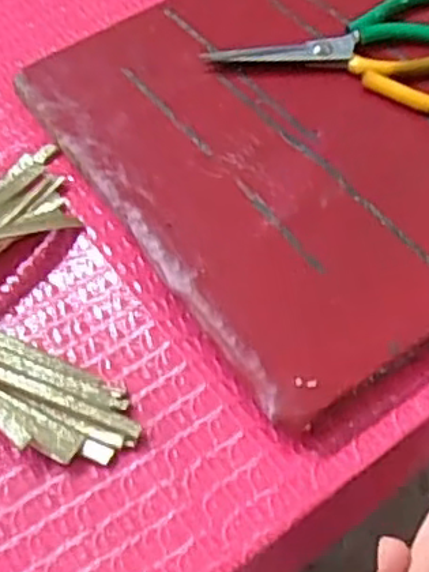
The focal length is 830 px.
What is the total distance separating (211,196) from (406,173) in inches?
4.45

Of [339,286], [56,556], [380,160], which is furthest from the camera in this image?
[380,160]

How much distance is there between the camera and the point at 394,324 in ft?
1.428

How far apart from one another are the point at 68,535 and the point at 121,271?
0.160 metres

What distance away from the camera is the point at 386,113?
0.520 metres

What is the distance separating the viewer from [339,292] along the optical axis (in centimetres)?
44.5

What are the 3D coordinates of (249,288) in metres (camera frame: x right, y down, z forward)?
(0.019, 0.002, 0.447)

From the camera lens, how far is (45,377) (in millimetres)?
421

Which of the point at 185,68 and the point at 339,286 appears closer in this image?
the point at 339,286

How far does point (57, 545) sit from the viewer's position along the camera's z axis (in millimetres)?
385

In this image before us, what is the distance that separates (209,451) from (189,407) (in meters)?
0.027

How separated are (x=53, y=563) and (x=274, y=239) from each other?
0.692 feet

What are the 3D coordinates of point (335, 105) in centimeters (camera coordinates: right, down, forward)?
(7.4, -11.0, 53.0)

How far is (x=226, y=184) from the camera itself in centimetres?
49.2

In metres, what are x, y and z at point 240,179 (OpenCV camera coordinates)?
(0.015, -0.061, 0.495)

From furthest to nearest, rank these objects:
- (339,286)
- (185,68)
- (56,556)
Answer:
(185,68), (339,286), (56,556)

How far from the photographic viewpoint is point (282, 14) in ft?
1.881

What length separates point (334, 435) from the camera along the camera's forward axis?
424mm

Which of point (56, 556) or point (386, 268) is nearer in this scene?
point (56, 556)

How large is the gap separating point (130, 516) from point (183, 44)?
31.9 cm

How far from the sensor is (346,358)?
422 millimetres

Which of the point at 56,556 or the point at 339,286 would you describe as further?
the point at 339,286

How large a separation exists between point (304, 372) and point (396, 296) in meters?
0.070
